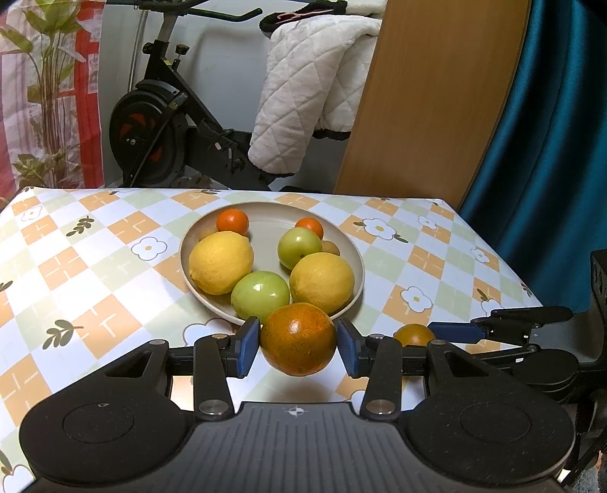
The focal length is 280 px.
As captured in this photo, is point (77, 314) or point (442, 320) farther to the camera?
point (442, 320)

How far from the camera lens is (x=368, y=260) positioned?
35.8cm

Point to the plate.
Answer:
[353, 262]

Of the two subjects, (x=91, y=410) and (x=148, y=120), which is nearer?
(x=91, y=410)

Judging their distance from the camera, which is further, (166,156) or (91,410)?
(166,156)

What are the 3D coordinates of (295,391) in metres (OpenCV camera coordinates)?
(-0.001, 0.108, 0.211)

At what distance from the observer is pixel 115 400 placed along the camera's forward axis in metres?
0.055

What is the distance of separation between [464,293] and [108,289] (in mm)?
434

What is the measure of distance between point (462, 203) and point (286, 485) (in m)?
0.722

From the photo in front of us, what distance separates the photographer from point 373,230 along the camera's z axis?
418 millimetres

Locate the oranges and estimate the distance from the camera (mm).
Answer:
(299,338), 135 mm

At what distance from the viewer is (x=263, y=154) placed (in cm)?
75.8

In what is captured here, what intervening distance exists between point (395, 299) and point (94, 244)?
1.202 feet

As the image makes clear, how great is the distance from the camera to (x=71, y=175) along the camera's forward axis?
2.358 feet

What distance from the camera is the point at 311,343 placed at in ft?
0.443

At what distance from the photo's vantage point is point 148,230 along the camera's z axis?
322 millimetres

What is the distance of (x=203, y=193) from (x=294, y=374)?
34.8cm

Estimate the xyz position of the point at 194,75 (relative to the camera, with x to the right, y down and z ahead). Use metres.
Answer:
(-0.491, -0.867, 1.094)

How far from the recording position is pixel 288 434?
0.053m
